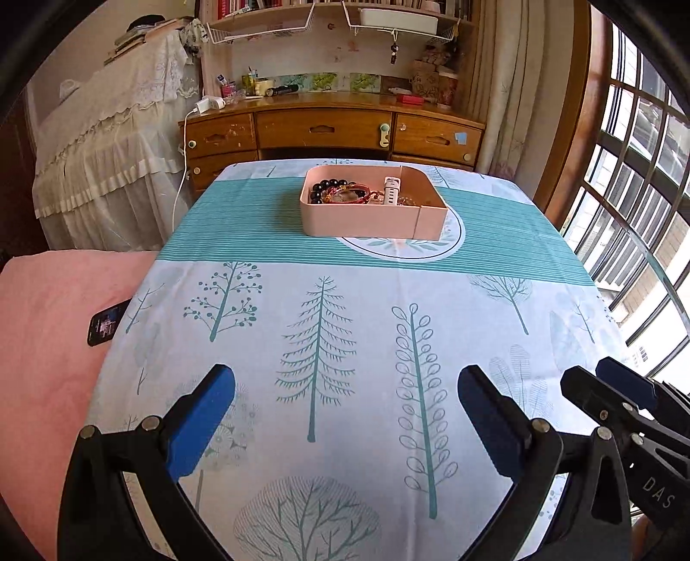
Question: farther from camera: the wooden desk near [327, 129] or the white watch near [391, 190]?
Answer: the wooden desk

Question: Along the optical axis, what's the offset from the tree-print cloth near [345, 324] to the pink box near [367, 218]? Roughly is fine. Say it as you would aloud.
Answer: six centimetres

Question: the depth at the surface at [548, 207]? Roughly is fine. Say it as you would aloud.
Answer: sixty-five centimetres

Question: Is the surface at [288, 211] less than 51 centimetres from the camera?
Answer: yes

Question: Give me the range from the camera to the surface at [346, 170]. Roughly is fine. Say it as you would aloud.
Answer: thirty-eight centimetres

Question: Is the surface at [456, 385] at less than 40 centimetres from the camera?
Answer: yes

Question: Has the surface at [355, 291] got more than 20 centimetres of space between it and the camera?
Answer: yes

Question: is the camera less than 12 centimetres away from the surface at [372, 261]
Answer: no

